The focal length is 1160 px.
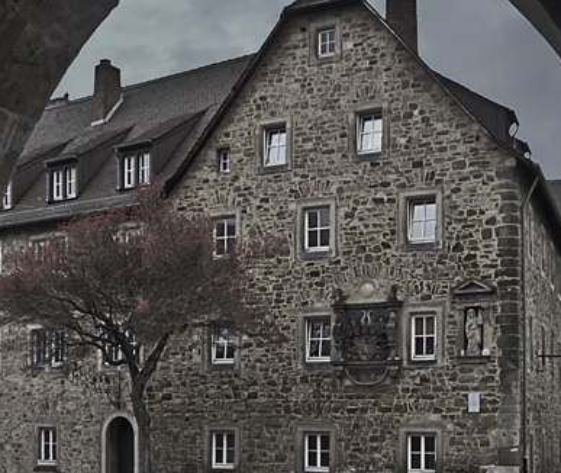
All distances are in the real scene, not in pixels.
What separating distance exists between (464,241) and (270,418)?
19.4ft

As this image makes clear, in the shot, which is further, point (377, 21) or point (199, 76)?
point (199, 76)

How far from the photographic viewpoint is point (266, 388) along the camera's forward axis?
26.3 meters

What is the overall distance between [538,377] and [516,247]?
407 centimetres

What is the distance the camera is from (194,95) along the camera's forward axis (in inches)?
1260

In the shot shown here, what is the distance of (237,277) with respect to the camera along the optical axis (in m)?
24.8

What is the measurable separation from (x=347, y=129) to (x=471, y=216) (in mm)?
3422

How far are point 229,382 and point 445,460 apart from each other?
18.1 ft

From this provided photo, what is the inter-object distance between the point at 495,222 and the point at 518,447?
4.63 meters

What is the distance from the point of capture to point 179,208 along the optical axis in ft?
91.0

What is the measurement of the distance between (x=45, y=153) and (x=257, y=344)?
960 cm

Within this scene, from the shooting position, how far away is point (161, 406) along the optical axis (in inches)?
1094

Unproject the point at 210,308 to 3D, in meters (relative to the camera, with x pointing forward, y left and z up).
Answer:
(24.34, 1.47, -1.51)

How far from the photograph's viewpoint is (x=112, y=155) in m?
30.8

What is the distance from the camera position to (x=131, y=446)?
93.9ft

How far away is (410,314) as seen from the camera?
2502cm

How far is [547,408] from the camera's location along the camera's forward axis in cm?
2806

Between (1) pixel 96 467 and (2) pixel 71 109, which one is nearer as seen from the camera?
(1) pixel 96 467

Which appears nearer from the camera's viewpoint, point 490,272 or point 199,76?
point 490,272

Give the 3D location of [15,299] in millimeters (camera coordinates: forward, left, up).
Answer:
(24339, 5638, -1339)

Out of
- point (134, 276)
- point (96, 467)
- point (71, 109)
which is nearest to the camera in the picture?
point (134, 276)

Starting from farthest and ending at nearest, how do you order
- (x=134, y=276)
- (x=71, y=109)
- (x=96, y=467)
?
(x=71, y=109), (x=96, y=467), (x=134, y=276)

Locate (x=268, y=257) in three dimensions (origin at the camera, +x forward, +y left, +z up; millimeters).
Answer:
(26493, 270, -484)
